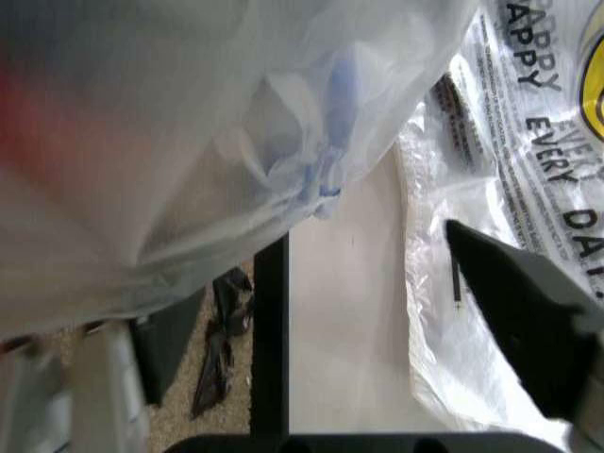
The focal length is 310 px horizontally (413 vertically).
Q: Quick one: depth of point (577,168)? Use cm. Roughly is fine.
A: 20
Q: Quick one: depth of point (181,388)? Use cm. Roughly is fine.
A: 29
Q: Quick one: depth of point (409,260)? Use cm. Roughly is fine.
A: 23
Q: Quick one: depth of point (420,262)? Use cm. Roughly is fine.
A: 22
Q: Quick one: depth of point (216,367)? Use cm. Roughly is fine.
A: 31
